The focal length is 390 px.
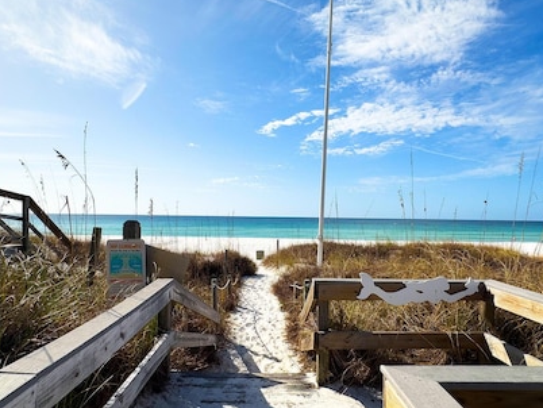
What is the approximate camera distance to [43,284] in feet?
7.26

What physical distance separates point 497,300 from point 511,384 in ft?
7.18

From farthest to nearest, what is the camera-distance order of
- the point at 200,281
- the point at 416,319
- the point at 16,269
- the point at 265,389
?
1. the point at 200,281
2. the point at 416,319
3. the point at 265,389
4. the point at 16,269

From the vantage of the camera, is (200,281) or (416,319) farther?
(200,281)

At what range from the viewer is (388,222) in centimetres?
5073

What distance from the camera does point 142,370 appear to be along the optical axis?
211 cm

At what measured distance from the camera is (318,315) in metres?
3.07

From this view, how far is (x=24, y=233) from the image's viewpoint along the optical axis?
6.67 metres

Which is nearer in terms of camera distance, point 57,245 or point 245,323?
point 245,323

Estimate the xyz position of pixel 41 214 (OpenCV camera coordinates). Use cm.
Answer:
(-368, 19, 617)

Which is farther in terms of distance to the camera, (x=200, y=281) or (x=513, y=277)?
(x=200, y=281)

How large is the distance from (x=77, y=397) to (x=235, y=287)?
5381 mm

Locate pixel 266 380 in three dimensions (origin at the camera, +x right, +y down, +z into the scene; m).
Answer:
(-0.04, 1.45, 3.12)

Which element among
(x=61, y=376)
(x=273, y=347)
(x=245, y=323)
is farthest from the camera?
(x=245, y=323)

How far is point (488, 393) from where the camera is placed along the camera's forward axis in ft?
3.34

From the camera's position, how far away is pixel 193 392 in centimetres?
281

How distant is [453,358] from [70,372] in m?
2.96

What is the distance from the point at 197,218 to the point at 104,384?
60.8 meters

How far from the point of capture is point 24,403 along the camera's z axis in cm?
99

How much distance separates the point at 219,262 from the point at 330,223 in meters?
43.8

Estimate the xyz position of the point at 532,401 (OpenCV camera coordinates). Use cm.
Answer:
(70, 53, 102)

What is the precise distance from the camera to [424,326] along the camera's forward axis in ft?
11.2

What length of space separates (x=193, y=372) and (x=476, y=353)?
2.32 meters
